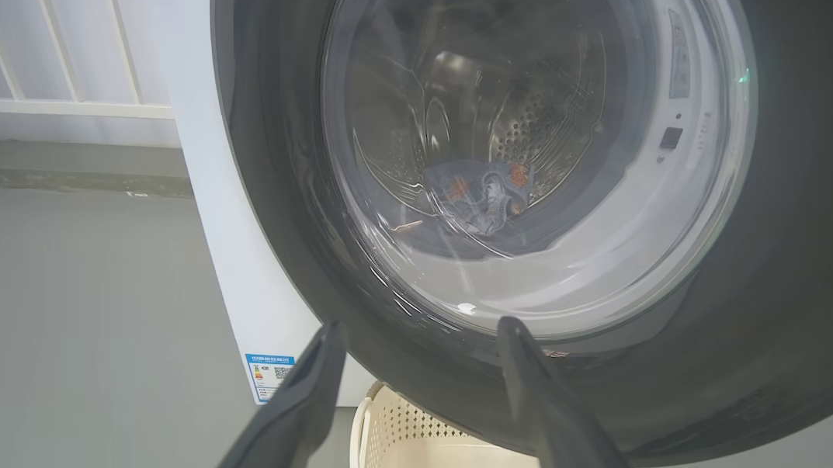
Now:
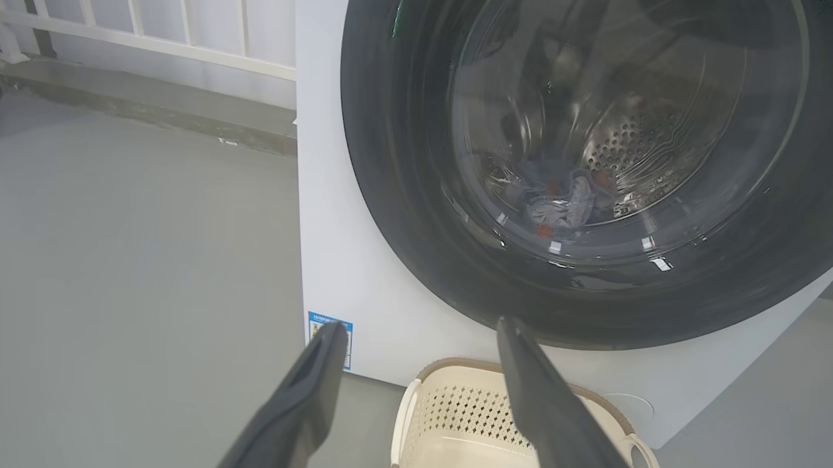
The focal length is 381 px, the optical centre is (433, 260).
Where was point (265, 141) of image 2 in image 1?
[177, 187]
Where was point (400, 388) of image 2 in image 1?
[352, 409]
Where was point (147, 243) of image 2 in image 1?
[63, 318]
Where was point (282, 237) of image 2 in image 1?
[212, 282]
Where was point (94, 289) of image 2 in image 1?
[11, 379]
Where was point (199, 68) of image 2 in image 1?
[92, 123]
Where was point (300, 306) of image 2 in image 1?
[241, 350]
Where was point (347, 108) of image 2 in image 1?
[234, 147]
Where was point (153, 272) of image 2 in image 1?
[74, 348]
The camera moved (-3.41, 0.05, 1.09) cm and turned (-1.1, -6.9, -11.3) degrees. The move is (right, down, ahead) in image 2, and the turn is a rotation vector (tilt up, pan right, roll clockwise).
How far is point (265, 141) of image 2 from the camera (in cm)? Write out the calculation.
In image 1: (177, 187)
Lens distortion: small
Corrected for the turn = (177, 187) rotated by (1.1, 6.9, 11.3) degrees = (256, 143)
Shift in x = 256 - 265 = -9 px, too small to triangulate
Depth by eye ≈ 108.6 cm
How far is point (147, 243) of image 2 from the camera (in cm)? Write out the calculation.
In image 1: (63, 318)
Lens distortion: too large to triangulate
Depth by eye ≈ 70.8 cm
